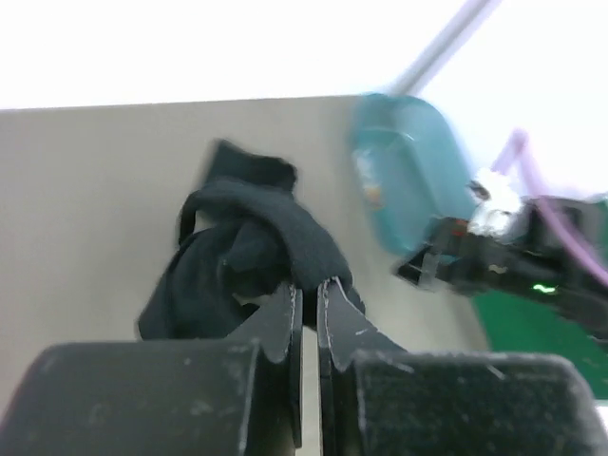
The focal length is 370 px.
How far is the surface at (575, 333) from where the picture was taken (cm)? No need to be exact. Approx. 59 cm
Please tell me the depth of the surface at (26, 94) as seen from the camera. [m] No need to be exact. Approx. 0.56 m
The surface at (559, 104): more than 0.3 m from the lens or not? Yep
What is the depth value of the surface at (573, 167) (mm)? Approx. 641 mm
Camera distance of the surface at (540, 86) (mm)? Approx. 664 mm
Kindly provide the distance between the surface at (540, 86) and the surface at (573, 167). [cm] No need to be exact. Approx. 16 cm
